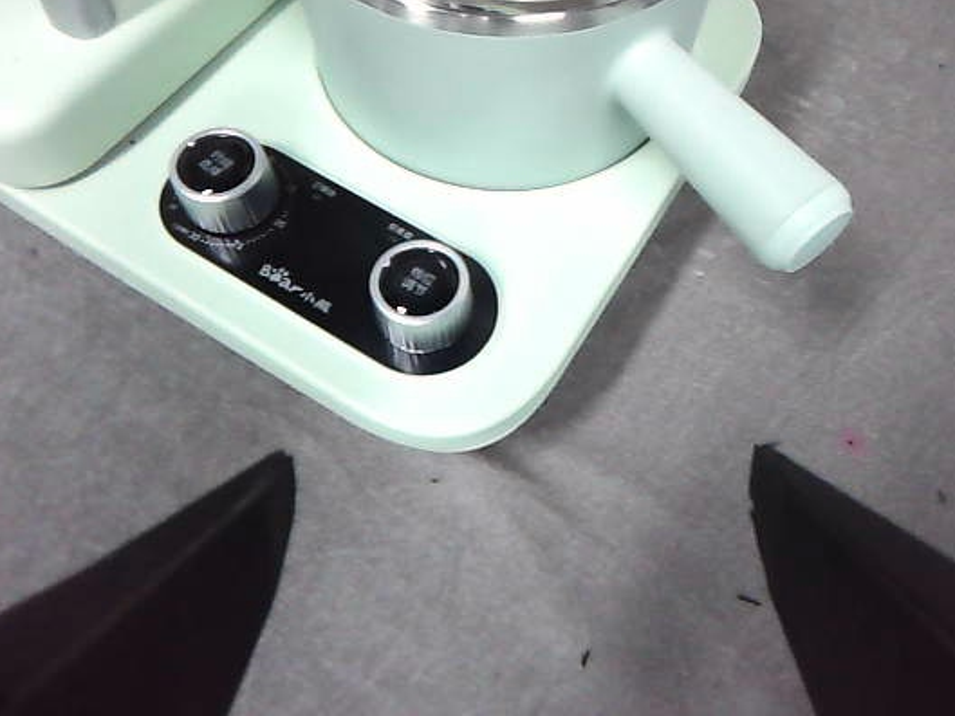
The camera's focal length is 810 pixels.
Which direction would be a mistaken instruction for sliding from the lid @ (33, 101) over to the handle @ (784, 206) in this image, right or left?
left
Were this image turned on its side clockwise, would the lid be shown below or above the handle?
above
